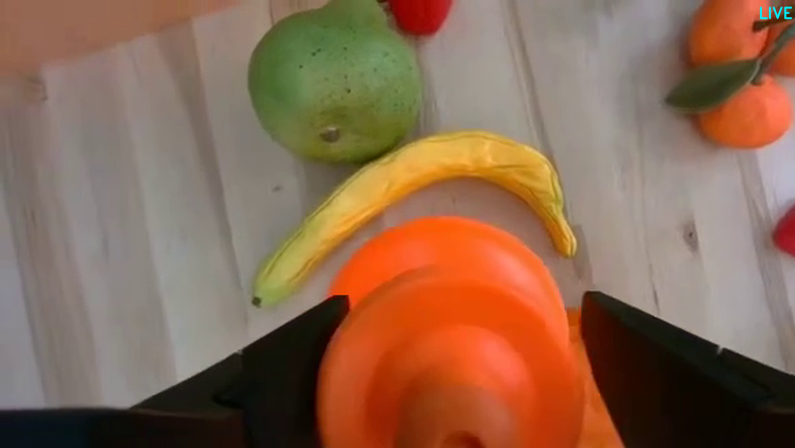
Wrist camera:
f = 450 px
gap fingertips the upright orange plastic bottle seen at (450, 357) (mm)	38
